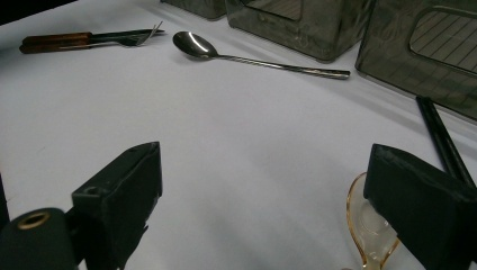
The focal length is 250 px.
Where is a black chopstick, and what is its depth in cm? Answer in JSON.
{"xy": [439, 135], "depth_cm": 15.8}
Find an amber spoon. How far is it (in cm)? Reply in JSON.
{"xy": [368, 225], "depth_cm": 13.0}
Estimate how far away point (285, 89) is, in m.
0.212
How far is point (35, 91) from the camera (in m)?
0.268
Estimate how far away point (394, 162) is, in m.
0.080
